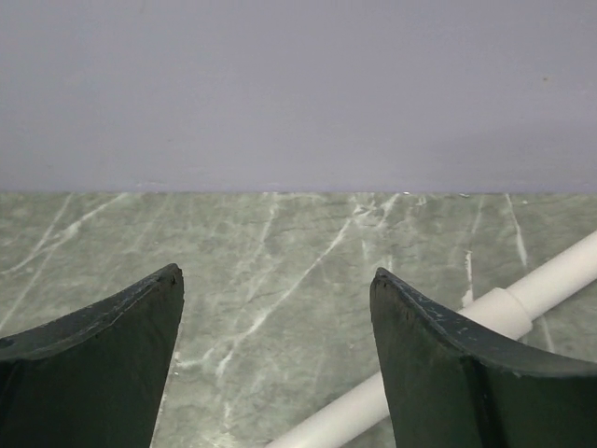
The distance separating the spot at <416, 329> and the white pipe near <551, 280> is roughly 21.7 cm.
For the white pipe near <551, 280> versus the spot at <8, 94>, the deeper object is the spot at <8, 94>.
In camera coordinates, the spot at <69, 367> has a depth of 7.2 cm.
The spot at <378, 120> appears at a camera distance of 28.0 cm.
